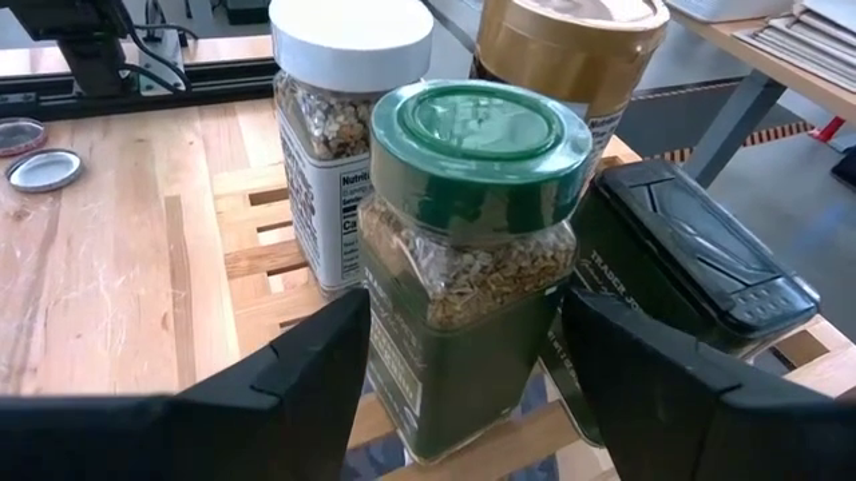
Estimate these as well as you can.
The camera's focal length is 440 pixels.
From the fingertips, the distance to the white-capped jar at pixel (340, 134) comes to 5.9 centimeters.
The distance separating the green-lidded jar at pixel (467, 267) from the fingertips is 2.7 centimeters.
